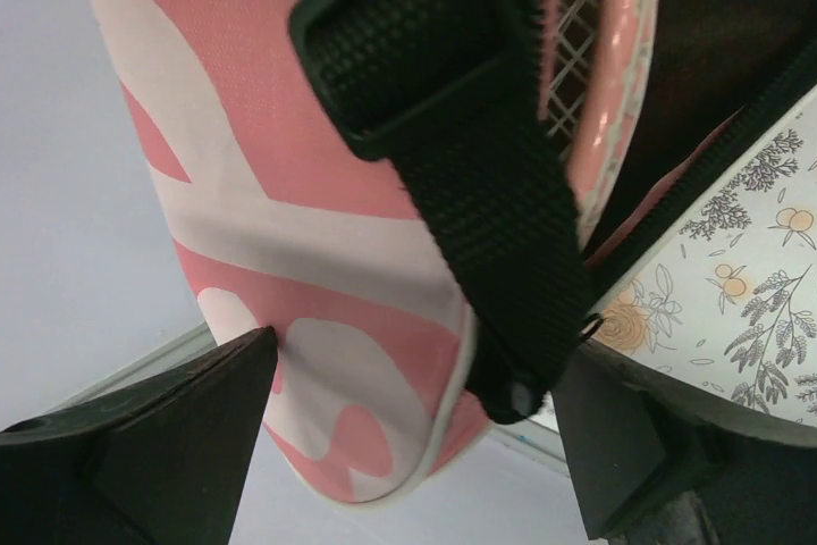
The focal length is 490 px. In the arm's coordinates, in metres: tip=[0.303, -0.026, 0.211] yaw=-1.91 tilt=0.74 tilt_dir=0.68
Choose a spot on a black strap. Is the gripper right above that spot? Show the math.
Black strap: at (421, 67)
Going straight down, the gripper lands at: (408, 339)
Error right in the image ≈ 0.033 m
Error up in the image ≈ 0.082 m
Image right, in the arm's axes = (cos(yaw), sin(yaw)) = (cos(-1.91), sin(-1.91)) = (-0.333, -0.943)
Image up, in the arm's axes = (-sin(yaw), cos(yaw)) = (0.943, -0.333)
Move = error right × image right + error up × image up = 0.033 × (-0.333, -0.943) + 0.082 × (0.943, -0.333) = (0.066, -0.058) m
Goal = tip + move = (0.303, -0.026) + (0.066, -0.058) = (0.369, -0.084) m
Length of the move = √(0.066² + (-0.058)²) = 0.088 m
Lined up (within 0.02 m)? 0.088 ≥ 0.02, so no
